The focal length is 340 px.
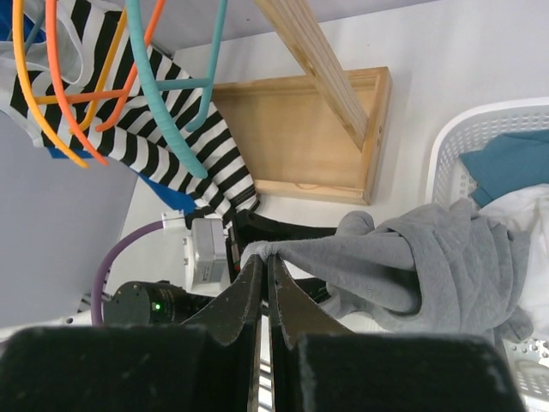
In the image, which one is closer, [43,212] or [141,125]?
[141,125]

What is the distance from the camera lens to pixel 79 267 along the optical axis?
87.5 centimetres

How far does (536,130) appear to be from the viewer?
0.453 m

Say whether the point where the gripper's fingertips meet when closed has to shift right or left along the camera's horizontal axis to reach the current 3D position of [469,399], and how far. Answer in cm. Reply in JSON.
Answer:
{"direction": "right", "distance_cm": 2.1}

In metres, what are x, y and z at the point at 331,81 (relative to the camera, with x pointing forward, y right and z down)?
(0.417, 0.071, -0.159)

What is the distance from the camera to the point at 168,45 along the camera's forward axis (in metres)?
0.966

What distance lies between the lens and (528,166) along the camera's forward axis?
0.450m

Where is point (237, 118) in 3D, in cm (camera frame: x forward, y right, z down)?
(77.4, -8.6, -20.7)

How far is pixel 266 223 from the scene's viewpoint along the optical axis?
338mm

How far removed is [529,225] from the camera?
430 millimetres

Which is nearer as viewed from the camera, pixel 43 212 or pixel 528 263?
pixel 528 263

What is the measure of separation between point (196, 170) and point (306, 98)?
510mm

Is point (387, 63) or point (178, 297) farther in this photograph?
point (387, 63)

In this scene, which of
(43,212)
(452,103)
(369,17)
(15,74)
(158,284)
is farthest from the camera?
(43,212)

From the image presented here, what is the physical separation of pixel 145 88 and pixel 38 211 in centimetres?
74.2

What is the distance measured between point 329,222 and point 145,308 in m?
0.393

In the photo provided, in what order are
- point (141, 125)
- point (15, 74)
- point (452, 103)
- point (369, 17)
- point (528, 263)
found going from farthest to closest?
point (369, 17) → point (141, 125) → point (452, 103) → point (15, 74) → point (528, 263)

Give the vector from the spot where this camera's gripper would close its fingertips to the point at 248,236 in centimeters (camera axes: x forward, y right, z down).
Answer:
(18.1, -2.2, 0.7)

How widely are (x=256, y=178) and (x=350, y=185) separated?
0.665ft

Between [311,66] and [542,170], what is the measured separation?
0.339m

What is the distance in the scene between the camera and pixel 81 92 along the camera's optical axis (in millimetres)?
494

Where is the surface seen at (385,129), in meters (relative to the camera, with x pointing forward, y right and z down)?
(0.600, 0.199, -0.143)

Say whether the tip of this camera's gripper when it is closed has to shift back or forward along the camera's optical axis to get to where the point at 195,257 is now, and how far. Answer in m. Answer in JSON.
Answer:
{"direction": "forward", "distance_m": 0.105}

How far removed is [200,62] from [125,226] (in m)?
0.482

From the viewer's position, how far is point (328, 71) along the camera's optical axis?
16.06 inches

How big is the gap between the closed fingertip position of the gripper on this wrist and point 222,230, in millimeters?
127

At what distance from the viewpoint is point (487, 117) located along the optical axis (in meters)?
0.452
